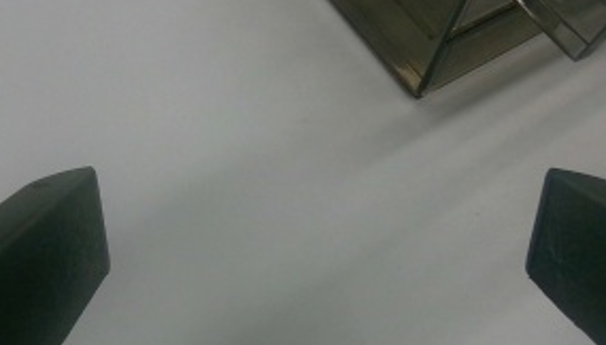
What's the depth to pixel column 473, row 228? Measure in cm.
18.4
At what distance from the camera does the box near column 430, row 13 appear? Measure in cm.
17.7
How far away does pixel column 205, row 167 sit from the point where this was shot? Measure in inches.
7.4
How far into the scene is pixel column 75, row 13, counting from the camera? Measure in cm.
21.8
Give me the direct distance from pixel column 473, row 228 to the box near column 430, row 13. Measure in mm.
84
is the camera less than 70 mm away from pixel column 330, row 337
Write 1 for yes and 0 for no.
0
